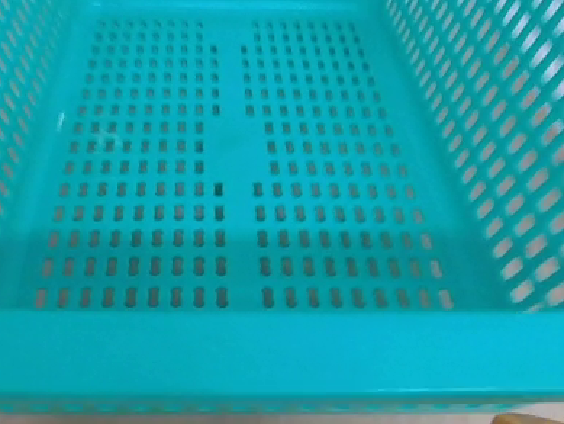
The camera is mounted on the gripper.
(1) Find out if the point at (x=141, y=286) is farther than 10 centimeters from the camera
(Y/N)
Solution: Y
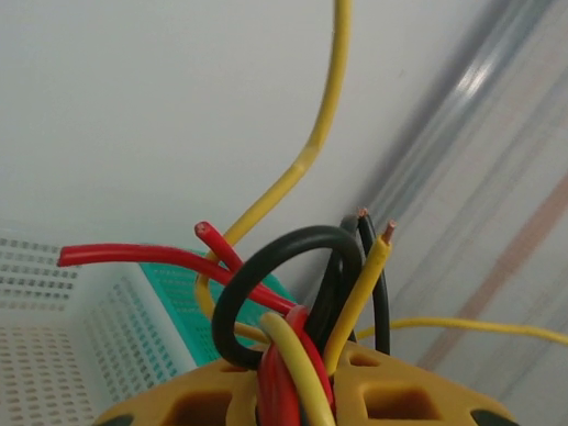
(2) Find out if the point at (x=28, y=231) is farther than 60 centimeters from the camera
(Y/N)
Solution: N
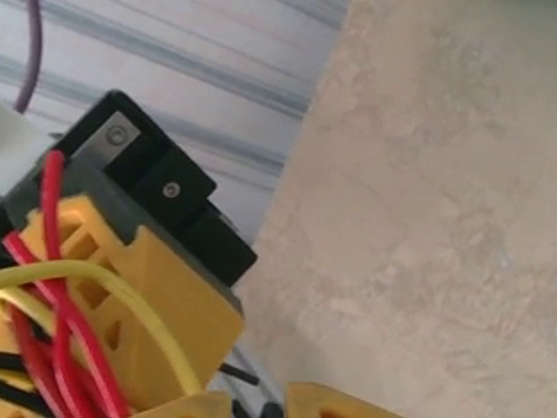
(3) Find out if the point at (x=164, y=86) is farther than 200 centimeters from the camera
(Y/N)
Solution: N
